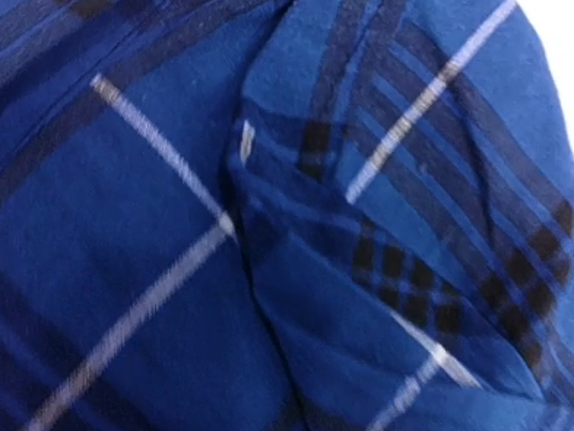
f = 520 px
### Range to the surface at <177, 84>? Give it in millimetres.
134 millimetres.

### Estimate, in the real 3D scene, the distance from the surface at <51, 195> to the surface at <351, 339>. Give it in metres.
0.083 metres.

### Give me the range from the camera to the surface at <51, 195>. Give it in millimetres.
117 millimetres.

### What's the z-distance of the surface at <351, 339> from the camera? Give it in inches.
5.1 inches.

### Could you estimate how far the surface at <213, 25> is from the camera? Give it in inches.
5.5 inches.

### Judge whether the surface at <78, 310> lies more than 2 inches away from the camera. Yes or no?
Yes.

